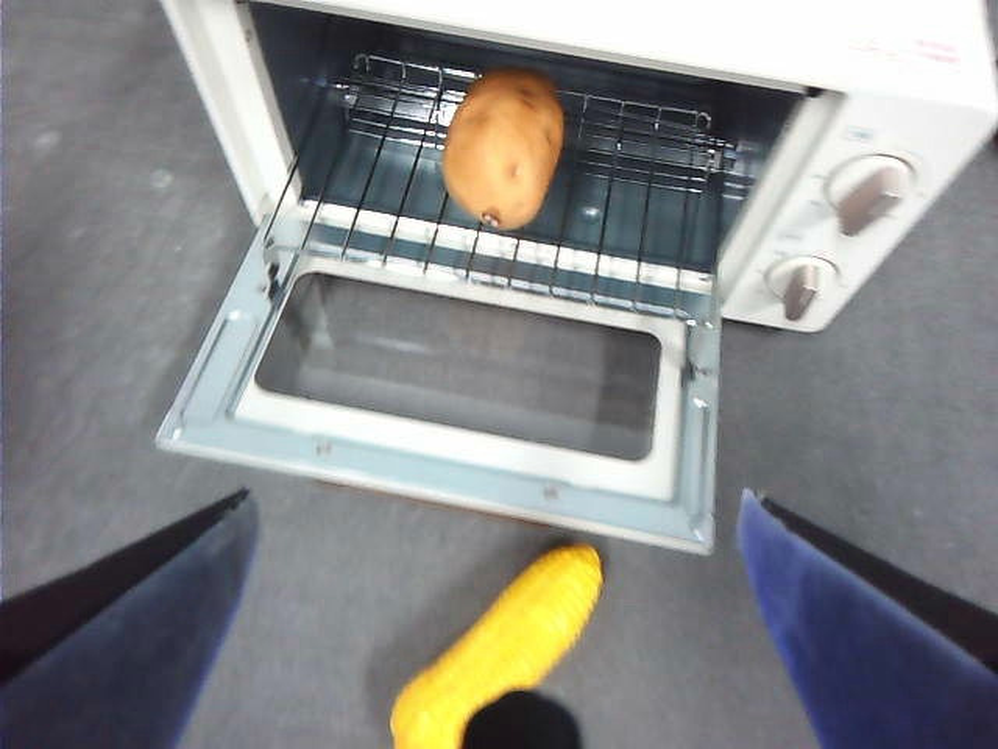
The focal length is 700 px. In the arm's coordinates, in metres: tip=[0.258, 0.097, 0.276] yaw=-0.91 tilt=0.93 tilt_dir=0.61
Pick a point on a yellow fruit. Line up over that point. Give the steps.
Yellow fruit: pixel (507, 646)
Going straight down, the gripper lands at: (469, 682)
Gap right in the image ≈ 0.017 m
Gap up in the image ≈ 0.015 m
Image right, in the arm's axes = (cos(yaw), sin(yaw)) = (cos(-0.91), sin(-0.91)) = (0.614, -0.790)
Image up, in the arm's axes = (-sin(yaw), cos(yaw)) = (0.790, 0.614)
Move = gap right × image right + gap up × image up = 0.017 × (0.614, -0.790) + 0.015 × (0.790, 0.614) = (0.022, -0.004) m
New position = tip + move = (0.258, 0.097) + (0.022, -0.004) = (0.280, 0.093) m
Length of the move = √(0.022² + (-0.004)²) = 0.022 m
Lined up before moving (within 0.02 m)? 0.022 ≥ 0.02, so no
